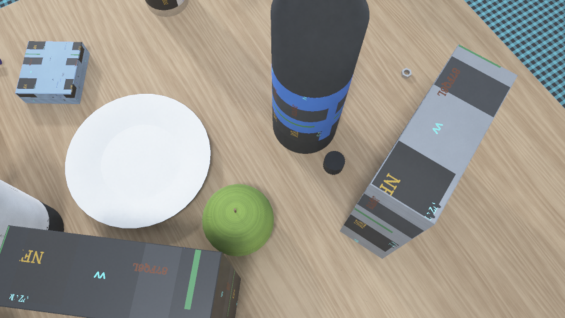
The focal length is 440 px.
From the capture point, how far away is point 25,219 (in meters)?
0.469

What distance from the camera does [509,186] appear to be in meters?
0.583

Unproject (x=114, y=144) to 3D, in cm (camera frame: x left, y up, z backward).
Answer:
(22.4, 1.9, -59.3)

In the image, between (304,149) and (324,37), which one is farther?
(304,149)

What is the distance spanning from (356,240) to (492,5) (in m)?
1.708

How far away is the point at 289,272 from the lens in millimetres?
541

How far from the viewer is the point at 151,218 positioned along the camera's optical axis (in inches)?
21.51

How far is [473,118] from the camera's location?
399 millimetres

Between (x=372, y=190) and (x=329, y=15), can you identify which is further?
(x=372, y=190)

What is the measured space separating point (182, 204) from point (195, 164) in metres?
0.056

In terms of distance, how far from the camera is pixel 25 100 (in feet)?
2.000

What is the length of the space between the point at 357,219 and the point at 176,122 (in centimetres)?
27.8

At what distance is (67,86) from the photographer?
595mm

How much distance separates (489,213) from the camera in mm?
570

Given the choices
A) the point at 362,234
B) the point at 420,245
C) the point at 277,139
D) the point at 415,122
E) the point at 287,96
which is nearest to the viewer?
the point at 415,122

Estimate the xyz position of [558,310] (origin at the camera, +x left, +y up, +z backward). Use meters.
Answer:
(-0.328, -0.180, -0.529)
